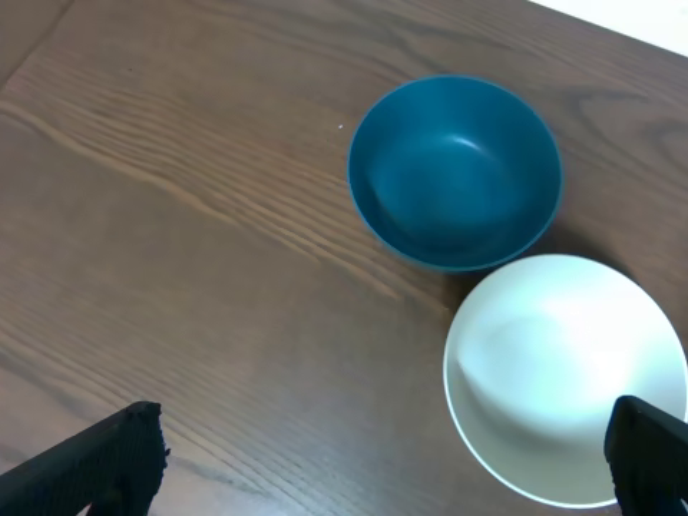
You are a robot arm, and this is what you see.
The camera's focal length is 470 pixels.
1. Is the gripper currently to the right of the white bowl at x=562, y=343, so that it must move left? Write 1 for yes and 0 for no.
0
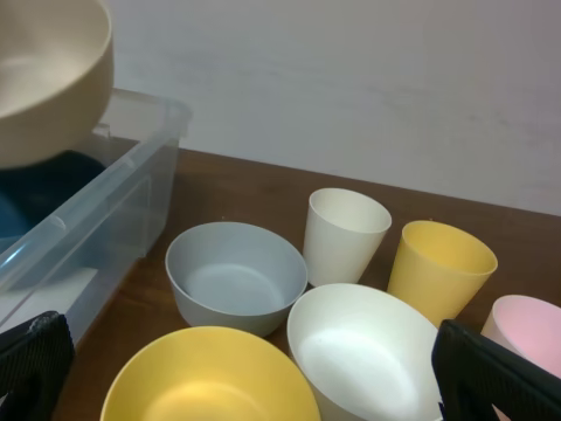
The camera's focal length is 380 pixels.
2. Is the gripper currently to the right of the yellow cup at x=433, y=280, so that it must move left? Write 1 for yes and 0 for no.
0
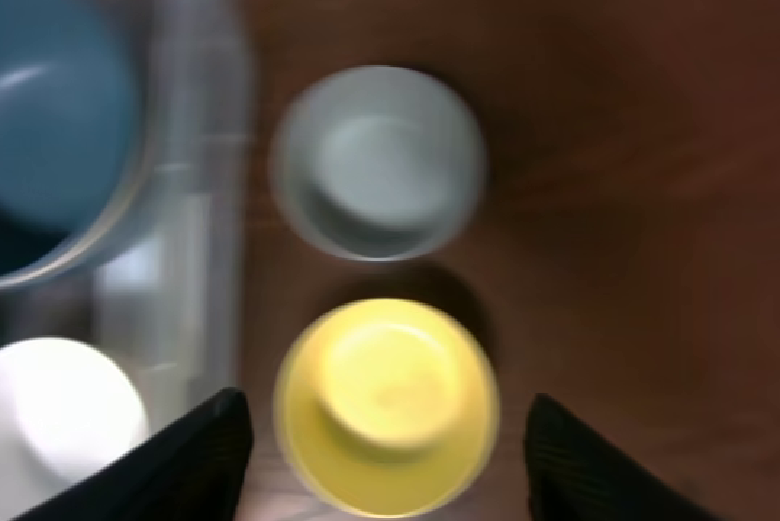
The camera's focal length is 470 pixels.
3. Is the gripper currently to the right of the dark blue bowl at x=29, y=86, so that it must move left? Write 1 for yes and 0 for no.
1
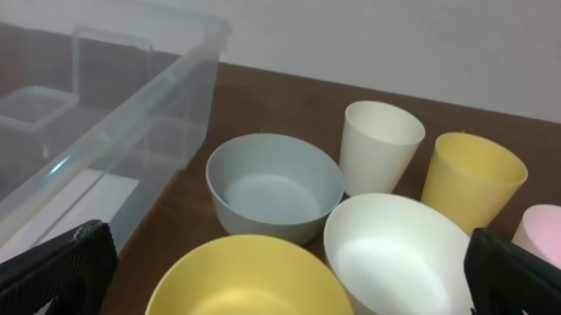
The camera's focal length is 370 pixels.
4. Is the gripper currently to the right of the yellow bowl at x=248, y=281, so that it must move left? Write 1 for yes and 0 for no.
1
